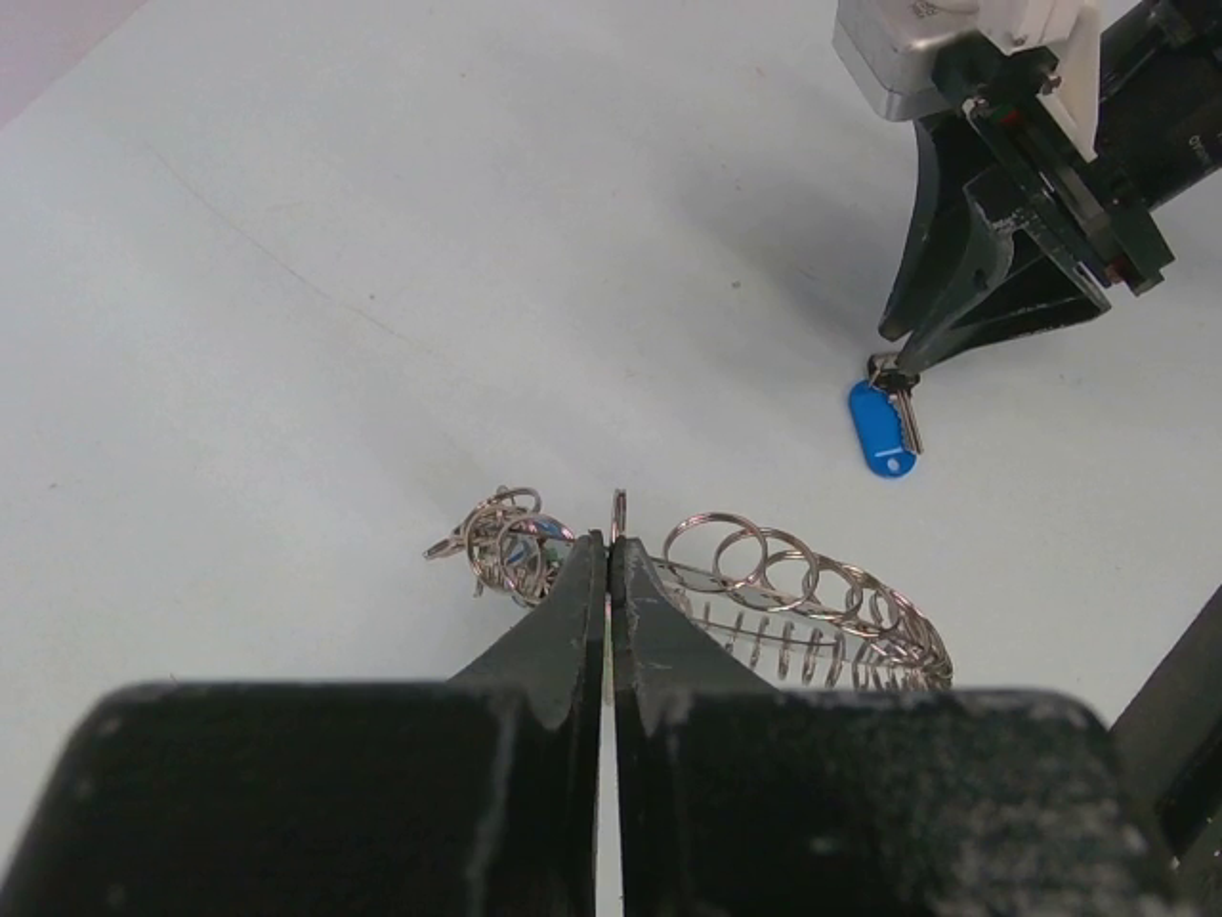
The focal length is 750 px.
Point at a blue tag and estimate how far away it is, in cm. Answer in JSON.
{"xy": [875, 419], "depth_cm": 34.6}
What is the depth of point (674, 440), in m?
0.36
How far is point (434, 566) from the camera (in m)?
0.36
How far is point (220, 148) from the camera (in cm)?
46.0
